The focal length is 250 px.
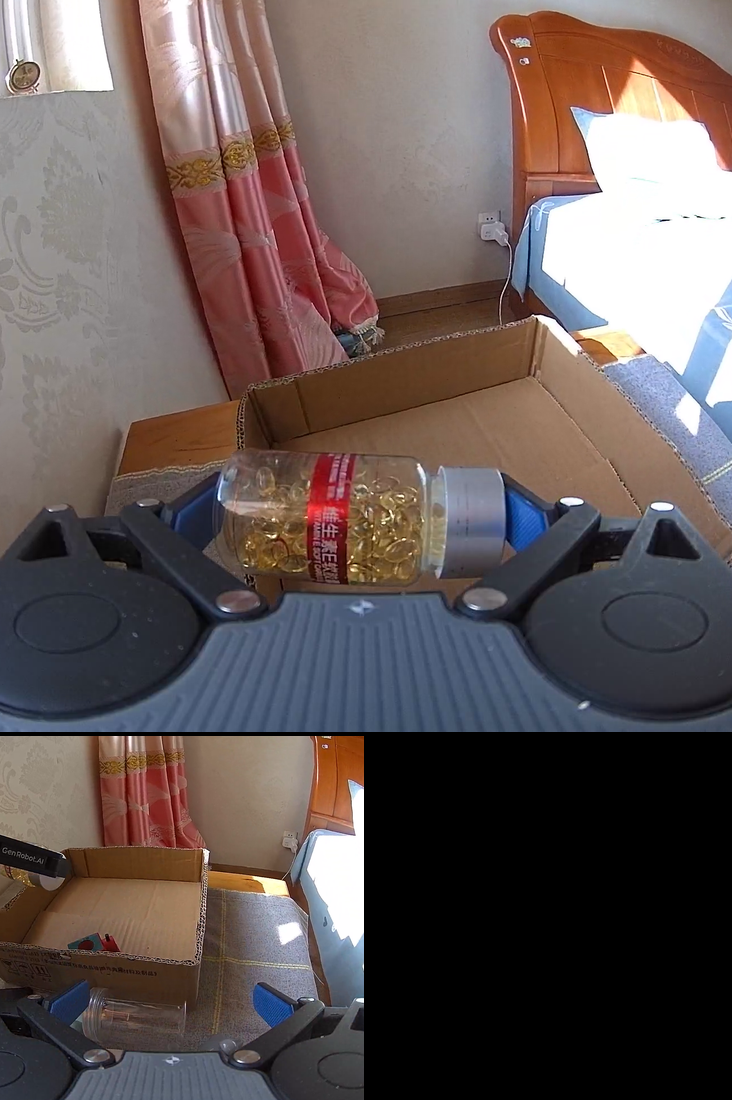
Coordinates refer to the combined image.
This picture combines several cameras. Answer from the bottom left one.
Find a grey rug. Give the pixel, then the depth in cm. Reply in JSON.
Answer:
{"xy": [252, 935], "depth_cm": 34.7}

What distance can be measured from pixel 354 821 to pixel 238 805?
0.635 meters

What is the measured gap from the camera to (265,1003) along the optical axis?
0.387 ft

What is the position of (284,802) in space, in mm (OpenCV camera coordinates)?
(573, -641, 1229)

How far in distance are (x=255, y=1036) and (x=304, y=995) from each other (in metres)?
0.084

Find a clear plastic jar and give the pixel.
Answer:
(136, 1017)

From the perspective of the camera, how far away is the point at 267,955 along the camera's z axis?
31.8cm

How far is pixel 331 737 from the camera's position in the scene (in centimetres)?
86.0

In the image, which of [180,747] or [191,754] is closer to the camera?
[180,747]

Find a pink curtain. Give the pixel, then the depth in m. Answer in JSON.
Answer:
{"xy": [144, 774], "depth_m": 0.785}

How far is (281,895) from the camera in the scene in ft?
1.412

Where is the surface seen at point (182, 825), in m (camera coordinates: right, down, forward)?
(0.006, -0.442, 1.156)

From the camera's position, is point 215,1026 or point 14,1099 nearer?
point 14,1099

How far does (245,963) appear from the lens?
30.8 centimetres

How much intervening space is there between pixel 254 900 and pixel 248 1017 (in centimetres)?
21.9

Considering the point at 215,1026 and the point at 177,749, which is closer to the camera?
the point at 215,1026

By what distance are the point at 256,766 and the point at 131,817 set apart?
0.776 meters

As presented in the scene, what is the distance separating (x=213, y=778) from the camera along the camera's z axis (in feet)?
3.956

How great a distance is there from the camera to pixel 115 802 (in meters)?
0.806

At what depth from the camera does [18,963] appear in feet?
0.757
